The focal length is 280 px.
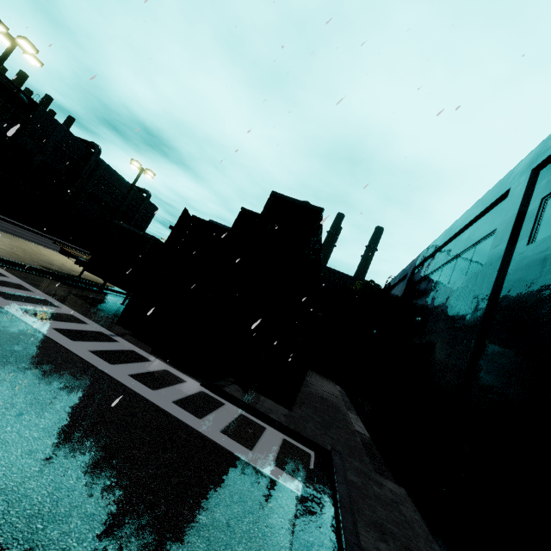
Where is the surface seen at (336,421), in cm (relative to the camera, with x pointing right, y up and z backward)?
(257, -618, -1166)

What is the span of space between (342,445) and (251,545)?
5999 mm

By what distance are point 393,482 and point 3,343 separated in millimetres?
10576

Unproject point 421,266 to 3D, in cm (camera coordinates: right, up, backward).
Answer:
(930, 58, -1756)

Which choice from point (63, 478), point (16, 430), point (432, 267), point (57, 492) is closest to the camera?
point (57, 492)

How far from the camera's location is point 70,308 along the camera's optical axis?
10469 mm

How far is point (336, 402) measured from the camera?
1633 centimetres

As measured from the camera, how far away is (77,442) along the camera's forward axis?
158 inches

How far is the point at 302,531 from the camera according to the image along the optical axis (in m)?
4.35

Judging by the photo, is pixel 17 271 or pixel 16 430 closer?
pixel 16 430

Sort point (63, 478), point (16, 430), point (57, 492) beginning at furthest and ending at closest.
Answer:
point (16, 430) > point (63, 478) > point (57, 492)

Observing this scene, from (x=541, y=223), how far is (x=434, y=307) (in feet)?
18.3

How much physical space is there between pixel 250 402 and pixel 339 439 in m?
3.38

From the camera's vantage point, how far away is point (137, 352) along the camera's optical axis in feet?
30.0

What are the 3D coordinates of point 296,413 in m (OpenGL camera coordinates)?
(0.76, -5.00, -9.97)

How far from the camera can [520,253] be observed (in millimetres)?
7395

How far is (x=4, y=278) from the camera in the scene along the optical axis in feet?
33.8

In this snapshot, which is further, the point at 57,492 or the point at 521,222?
the point at 521,222

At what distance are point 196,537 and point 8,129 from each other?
1939 inches

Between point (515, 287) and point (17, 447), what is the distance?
1013 cm

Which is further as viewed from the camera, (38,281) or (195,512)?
(38,281)

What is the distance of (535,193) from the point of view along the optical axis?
7953mm

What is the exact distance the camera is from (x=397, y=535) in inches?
200
